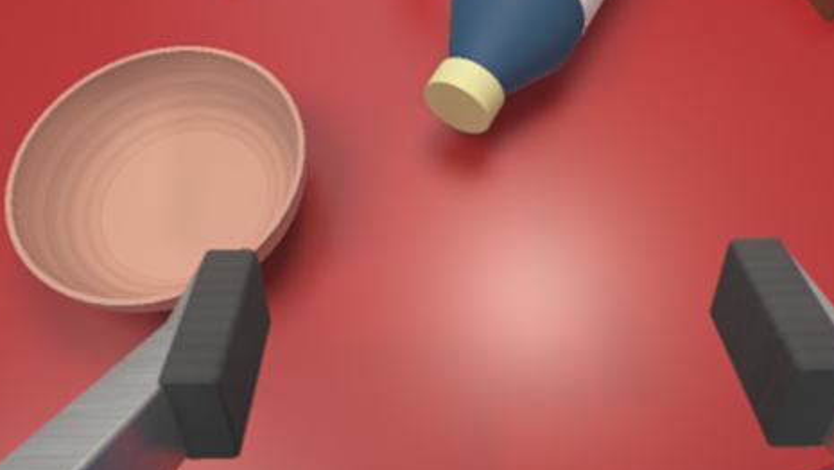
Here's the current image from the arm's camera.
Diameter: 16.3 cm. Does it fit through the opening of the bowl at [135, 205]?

No.

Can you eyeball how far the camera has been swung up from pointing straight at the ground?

26°.

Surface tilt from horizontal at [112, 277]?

38°.

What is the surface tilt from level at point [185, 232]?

0°.

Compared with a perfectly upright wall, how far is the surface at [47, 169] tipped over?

24°.

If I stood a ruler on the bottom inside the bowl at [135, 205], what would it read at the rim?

3.2 cm.

